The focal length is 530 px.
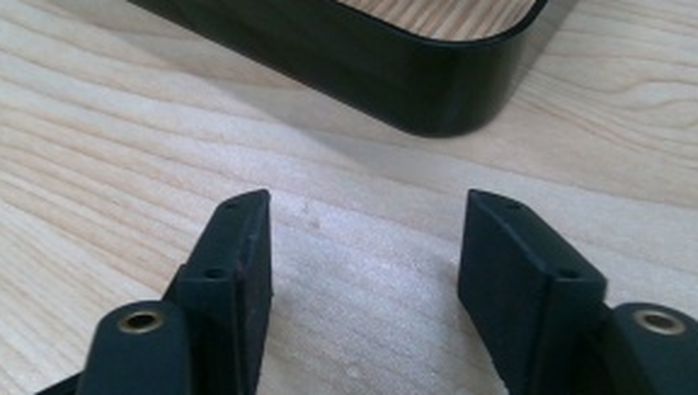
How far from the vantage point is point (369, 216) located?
0.121 metres

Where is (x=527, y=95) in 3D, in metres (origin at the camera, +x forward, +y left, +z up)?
(0.139, -0.046, 0.026)

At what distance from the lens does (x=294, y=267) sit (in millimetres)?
115

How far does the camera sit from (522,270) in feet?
0.249

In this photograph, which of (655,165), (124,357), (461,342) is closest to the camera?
(124,357)

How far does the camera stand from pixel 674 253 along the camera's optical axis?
0.114 metres

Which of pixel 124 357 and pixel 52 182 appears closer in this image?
pixel 124 357

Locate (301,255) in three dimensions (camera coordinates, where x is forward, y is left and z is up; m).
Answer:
(0.116, 0.011, -0.013)

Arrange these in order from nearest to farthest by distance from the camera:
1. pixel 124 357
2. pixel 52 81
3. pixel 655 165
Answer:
pixel 124 357 < pixel 655 165 < pixel 52 81

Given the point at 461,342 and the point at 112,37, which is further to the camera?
the point at 112,37

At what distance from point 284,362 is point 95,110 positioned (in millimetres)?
89

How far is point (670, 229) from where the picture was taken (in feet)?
0.385

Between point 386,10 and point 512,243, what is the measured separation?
0.089 metres

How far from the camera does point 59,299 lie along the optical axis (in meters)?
0.112

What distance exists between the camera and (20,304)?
0.112 meters

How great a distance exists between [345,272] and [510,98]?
0.064 m

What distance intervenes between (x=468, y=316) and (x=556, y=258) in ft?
0.126

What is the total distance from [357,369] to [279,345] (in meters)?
0.016

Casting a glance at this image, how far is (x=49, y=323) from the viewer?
109mm

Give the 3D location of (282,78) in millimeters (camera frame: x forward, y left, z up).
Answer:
(145, 18, 32)

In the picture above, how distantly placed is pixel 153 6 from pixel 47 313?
0.318ft

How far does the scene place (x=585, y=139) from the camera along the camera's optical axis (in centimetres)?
13.1

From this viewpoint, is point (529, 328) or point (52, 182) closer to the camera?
point (529, 328)
